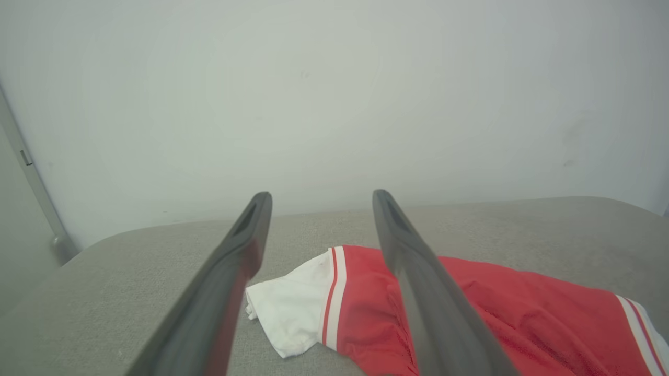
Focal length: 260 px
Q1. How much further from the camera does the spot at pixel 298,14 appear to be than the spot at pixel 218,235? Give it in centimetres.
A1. 9.1

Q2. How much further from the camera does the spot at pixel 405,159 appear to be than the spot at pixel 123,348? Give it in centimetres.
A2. 41.9

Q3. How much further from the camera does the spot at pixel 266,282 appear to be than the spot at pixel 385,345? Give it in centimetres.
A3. 4.7

